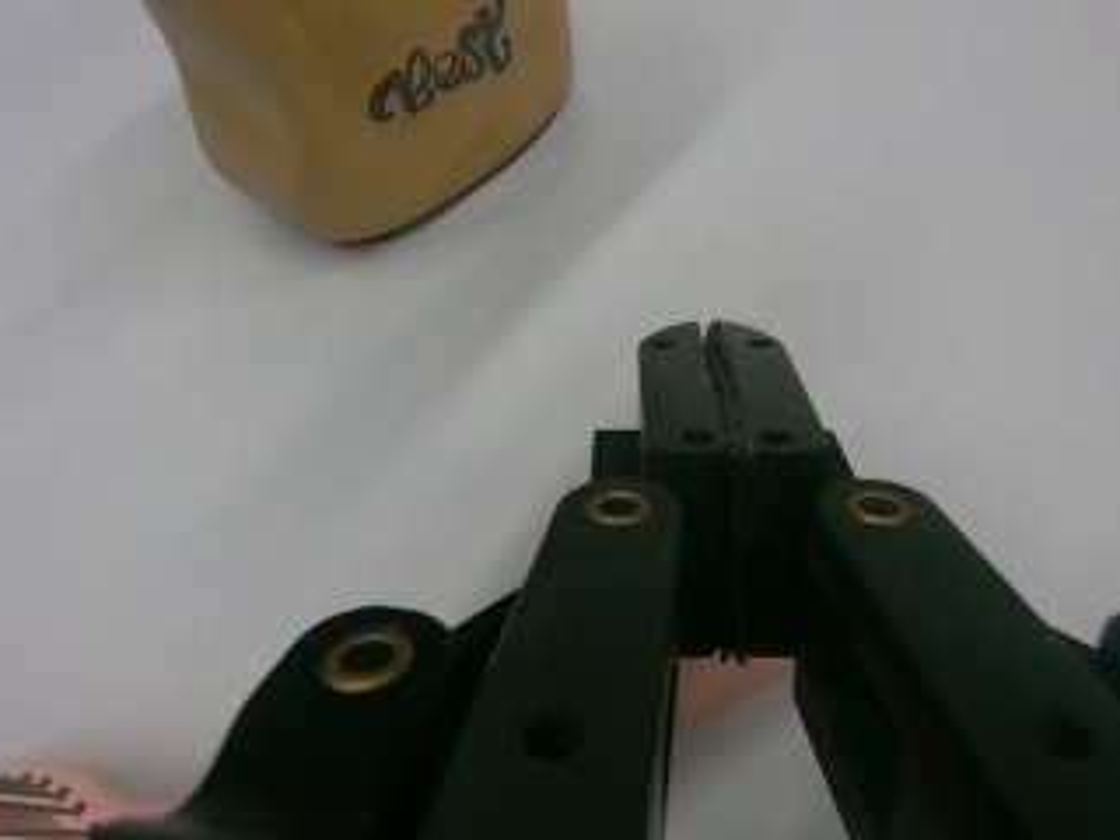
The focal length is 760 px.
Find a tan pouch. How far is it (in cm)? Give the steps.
Pixel: (369, 99)
Edge pixels: (194, 120), (544, 120)
Apparent size = 544 − 194 = 350 px
True size ≈ 7.0 cm
Distance = focal length × true size / apparent size = 760 × 7.0 / 350 = 15.2 cm
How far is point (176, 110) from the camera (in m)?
0.200
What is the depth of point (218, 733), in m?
0.124
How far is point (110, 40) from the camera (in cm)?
21.7
